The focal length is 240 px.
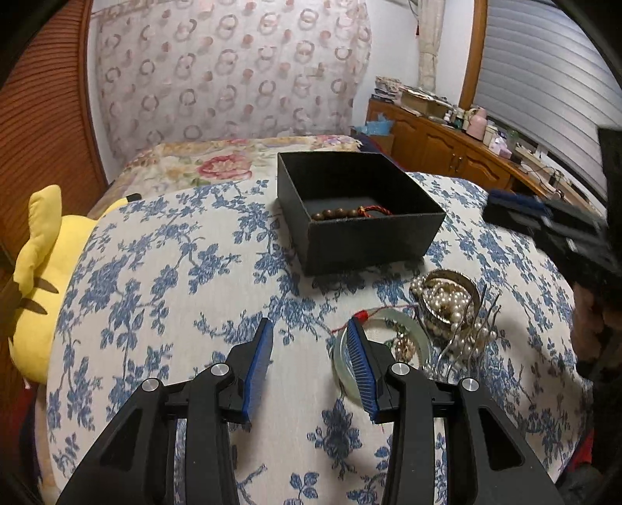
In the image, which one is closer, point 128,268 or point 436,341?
point 436,341

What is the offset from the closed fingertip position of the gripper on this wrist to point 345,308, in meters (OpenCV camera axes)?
(0.027, -0.001, 0.050)

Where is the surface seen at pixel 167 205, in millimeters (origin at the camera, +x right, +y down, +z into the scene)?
(-178, -74, 254)

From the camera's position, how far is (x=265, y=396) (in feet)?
0.426

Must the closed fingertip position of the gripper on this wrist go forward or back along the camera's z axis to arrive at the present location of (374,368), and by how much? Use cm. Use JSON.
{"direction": "back", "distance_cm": 5.1}

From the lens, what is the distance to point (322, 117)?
185.9 centimetres

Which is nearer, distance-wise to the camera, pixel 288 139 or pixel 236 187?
pixel 236 187

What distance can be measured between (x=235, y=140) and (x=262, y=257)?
49.81 inches

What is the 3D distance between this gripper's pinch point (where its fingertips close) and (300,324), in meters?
0.038

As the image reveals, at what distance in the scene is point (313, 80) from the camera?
1.586 metres

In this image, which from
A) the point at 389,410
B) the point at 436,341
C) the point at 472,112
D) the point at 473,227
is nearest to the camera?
the point at 389,410

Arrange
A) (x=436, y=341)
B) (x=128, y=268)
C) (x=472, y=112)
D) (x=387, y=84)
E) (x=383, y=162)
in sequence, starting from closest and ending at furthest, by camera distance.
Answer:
(x=436, y=341)
(x=128, y=268)
(x=383, y=162)
(x=472, y=112)
(x=387, y=84)

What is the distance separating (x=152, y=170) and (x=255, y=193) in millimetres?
943

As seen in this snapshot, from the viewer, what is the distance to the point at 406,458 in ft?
0.133

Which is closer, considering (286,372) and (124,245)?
(286,372)

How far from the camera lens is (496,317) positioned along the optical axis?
0.181m

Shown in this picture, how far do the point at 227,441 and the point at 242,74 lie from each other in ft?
6.923

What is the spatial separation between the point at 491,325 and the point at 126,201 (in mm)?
744

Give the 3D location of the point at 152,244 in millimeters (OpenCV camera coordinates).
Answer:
(-163, -20, 207)

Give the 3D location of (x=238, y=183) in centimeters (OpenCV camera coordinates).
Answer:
(-9.4, -10.5, 29.1)

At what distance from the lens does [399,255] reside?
211mm

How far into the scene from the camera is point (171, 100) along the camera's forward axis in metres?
1.308

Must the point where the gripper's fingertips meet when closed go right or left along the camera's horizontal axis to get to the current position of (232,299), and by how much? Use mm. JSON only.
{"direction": "left", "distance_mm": 60}

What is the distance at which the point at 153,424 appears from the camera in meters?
0.046

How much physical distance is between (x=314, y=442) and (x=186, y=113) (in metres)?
2.121

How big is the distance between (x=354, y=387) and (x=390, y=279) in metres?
0.102

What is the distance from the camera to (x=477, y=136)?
1186mm
